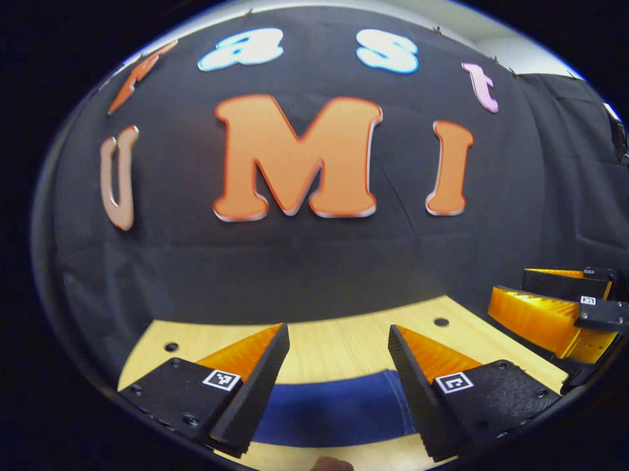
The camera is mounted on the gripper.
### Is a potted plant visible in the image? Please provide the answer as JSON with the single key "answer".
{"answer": "no"}

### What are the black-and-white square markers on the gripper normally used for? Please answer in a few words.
Visual tracking by a camera

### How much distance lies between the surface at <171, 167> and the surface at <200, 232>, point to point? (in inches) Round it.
7

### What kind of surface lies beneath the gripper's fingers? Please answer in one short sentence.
It is a light wooden surface with a dark blue piece of material on it.

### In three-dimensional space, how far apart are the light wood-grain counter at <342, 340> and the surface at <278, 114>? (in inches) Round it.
27

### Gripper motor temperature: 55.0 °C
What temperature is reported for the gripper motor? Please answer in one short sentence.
The gripper motor temperature is reported as 55.0 °C.

